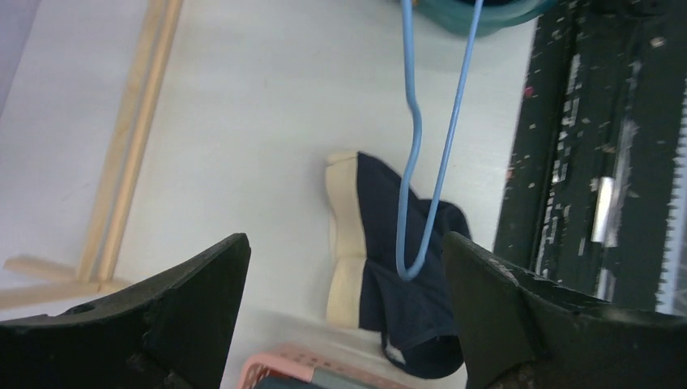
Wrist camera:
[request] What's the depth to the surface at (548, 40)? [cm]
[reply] The camera sees the surface at (548, 40) at a depth of 41.7 cm.
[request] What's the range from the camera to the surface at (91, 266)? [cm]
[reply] Along the camera's viewing axis, the surface at (91, 266) is 41.1 cm out.
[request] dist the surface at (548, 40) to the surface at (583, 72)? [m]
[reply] Measured in 3D, the distance from the surface at (548, 40) to the surface at (583, 72) is 0.062 m.
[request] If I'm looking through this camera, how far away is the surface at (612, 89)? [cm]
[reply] The estimated depth of the surface at (612, 89) from the camera is 38.0 cm.
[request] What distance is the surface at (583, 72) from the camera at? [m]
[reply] The camera sees the surface at (583, 72) at a depth of 0.388 m.
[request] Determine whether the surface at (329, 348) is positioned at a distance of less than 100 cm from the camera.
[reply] yes
